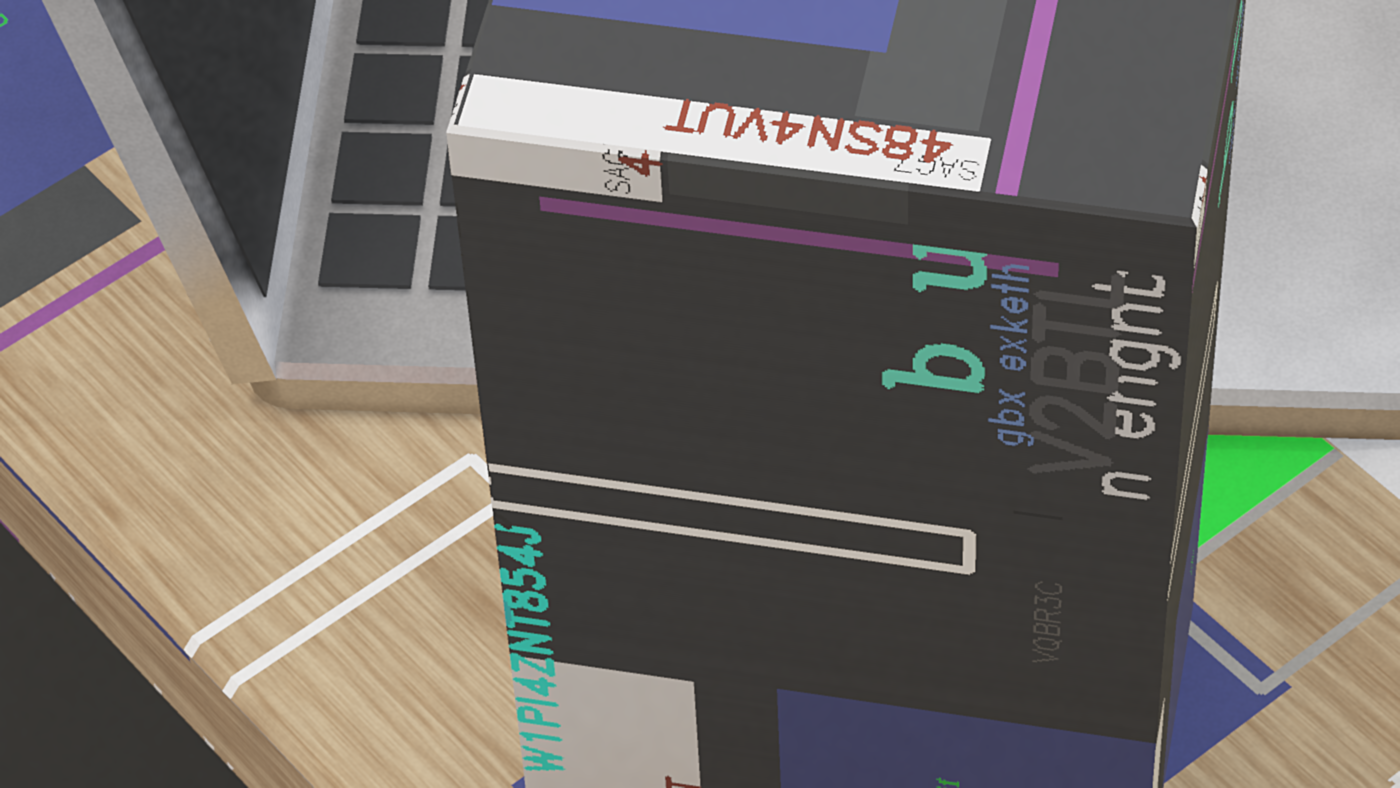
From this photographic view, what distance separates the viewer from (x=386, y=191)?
758 millimetres

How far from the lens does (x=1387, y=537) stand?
0.719 metres

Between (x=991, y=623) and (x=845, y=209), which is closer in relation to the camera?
(x=845, y=209)

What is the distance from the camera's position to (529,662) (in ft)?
2.141

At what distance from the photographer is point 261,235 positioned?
734 mm

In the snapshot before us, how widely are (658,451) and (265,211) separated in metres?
0.153

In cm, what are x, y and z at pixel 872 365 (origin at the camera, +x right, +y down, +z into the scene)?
(2.3, -0.4, 58.2)

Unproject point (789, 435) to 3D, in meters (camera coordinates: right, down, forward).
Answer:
(0.012, 0.006, 0.597)

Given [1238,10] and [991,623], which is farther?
[991,623]

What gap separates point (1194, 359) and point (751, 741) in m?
0.106

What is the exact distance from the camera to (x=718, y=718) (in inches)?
25.75

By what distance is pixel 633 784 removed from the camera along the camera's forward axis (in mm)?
673

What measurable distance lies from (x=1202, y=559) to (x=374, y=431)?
0.142 m

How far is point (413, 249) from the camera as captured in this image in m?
0.749

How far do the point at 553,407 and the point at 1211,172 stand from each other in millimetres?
99

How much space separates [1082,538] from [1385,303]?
0.151 m

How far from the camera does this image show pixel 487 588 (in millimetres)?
719

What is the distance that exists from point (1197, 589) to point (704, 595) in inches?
4.57

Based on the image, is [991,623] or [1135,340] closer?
[1135,340]

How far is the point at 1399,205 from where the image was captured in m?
0.748

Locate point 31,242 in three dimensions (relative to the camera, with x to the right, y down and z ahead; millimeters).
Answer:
(-118, -27, 770)
